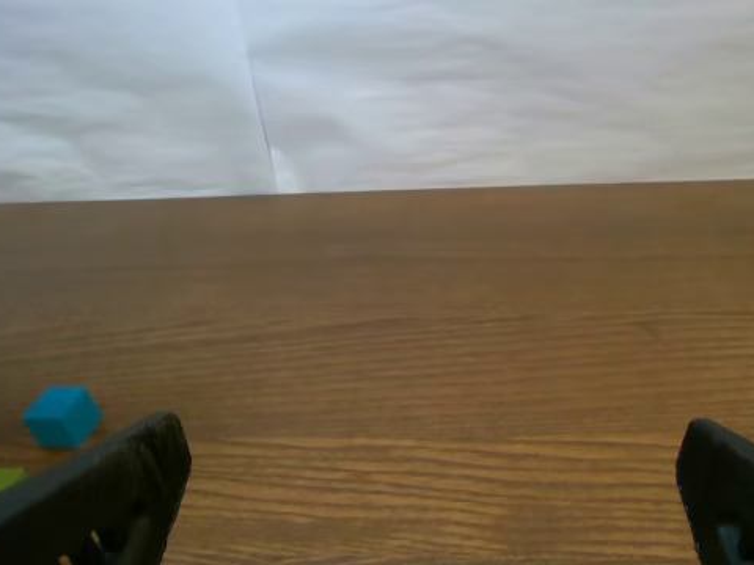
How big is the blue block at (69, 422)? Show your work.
Actual size ≈ 3.9 cm
Edges: (41, 394), (86, 439)
Apparent size = √((86 - 41)² + (439 - 394)²) = 64 px
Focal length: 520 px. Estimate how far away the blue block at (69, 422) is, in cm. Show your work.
Depth = focal length × actual size / apparent size = 520 × 3.9 / 64 = 31.7 cm
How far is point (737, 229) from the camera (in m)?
0.507
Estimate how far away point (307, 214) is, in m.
0.587
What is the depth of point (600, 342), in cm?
37.8
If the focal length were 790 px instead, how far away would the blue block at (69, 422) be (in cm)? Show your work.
Depth = focal length × actual size / apparent size = 790 × 3.9 / 64 = 48.1 cm
